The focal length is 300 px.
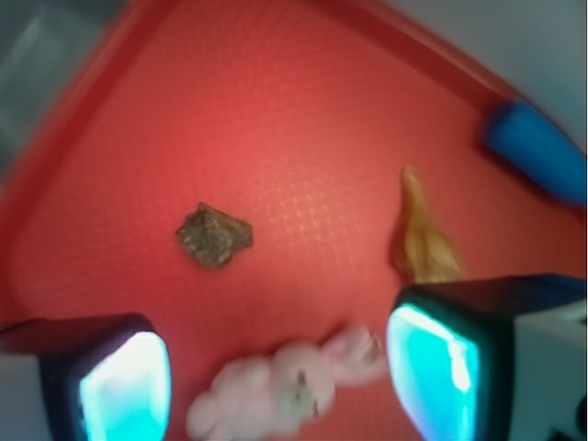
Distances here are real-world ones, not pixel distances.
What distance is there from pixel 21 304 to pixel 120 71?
0.15 m

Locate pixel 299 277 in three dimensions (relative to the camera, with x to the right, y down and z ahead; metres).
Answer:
(0.012, 0.031, 0.176)

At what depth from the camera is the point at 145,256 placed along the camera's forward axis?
0.17 m

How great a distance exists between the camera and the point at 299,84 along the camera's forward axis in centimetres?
18.6

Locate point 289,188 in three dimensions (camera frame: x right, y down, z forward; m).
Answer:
(0.006, -0.021, 0.180)

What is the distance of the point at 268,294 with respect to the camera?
0.17 m

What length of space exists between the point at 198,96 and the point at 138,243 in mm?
96

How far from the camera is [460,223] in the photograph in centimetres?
18.0

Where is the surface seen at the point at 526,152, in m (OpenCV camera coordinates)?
(0.145, -0.043, 0.167)

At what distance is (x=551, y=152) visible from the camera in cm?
16.1

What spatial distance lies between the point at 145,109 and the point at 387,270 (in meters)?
0.17

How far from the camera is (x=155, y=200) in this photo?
0.18 m

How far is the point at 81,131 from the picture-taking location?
177 millimetres

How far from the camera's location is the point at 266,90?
185mm

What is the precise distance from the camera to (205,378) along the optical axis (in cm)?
16.8

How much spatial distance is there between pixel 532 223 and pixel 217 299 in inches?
7.94

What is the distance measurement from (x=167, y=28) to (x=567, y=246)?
0.29m

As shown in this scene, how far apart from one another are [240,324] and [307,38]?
18.1 centimetres
